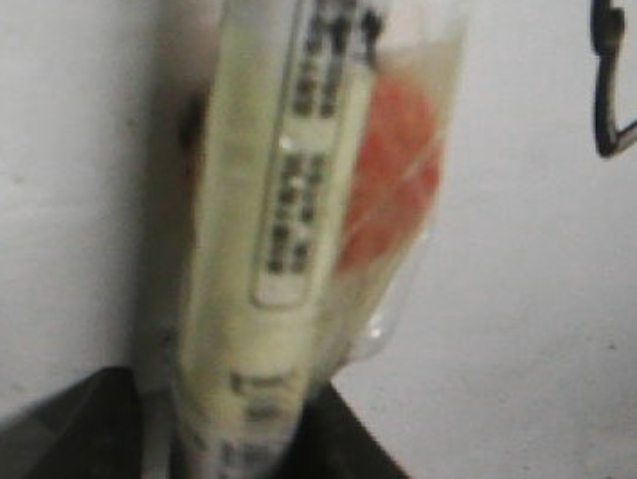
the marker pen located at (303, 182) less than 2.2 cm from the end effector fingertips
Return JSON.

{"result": false}

